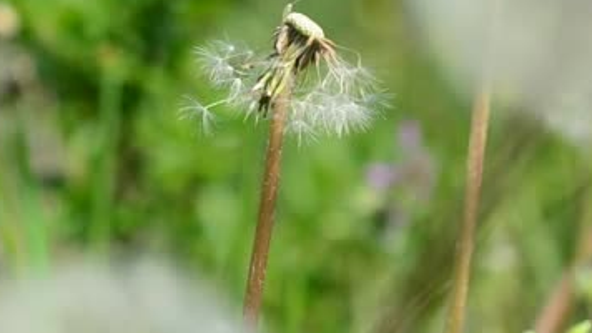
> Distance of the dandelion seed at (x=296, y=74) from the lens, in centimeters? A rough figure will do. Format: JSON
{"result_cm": 36}
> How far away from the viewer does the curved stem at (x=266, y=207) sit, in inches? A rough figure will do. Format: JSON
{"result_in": 14}
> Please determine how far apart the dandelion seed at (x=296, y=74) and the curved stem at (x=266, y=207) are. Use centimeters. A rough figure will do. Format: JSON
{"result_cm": 2}
